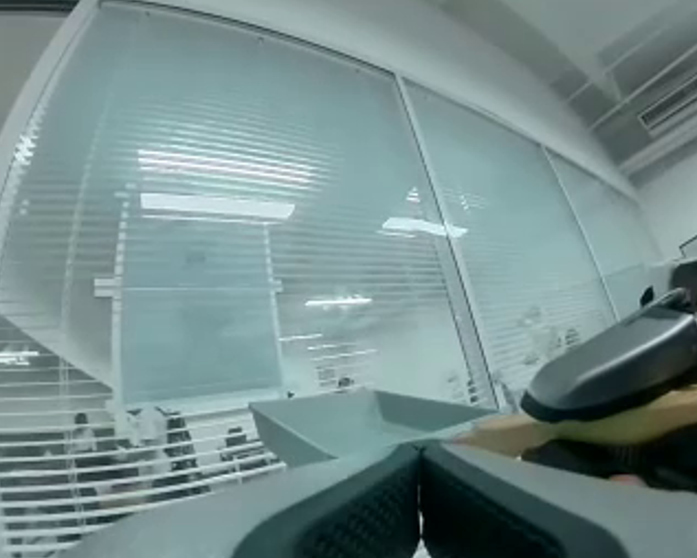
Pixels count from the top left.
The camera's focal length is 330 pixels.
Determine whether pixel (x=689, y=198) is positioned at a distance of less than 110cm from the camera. No
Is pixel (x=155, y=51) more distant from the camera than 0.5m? Yes
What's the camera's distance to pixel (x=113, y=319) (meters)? 0.56m
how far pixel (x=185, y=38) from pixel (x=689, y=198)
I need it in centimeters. 408cm
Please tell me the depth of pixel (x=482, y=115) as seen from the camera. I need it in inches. 57in
